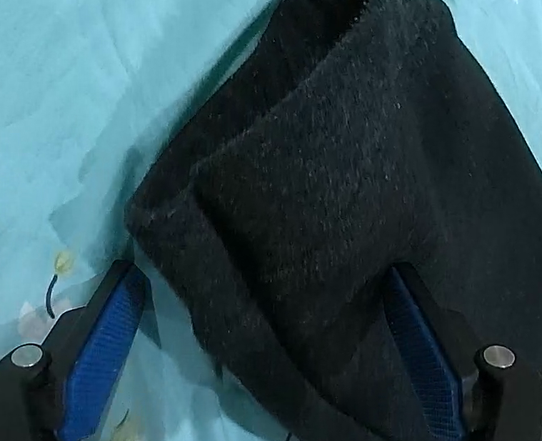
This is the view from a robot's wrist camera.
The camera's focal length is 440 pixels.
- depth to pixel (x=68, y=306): 107 millimeters
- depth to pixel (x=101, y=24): 115 millimeters
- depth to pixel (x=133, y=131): 120 millimeters
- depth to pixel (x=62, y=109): 112 millimeters
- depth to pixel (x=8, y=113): 104 millimeters
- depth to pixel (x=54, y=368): 73 millimeters
